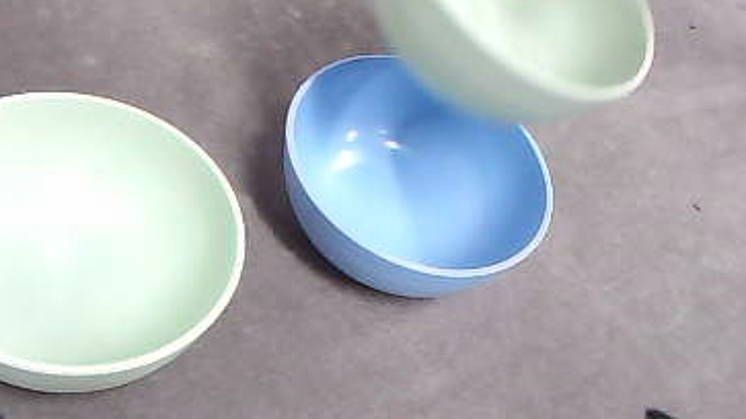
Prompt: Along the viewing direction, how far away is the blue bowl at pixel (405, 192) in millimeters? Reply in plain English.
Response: From where the picture was taken, the blue bowl at pixel (405, 192) is about 500 mm away.

